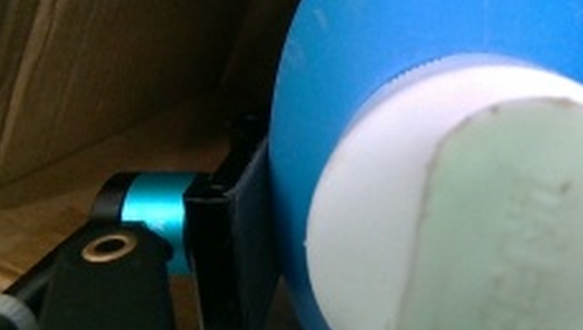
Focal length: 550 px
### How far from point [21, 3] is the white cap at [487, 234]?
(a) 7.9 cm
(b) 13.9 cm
a

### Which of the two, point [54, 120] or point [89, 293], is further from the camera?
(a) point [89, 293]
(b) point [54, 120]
b

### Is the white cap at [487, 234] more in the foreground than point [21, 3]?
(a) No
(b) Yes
b

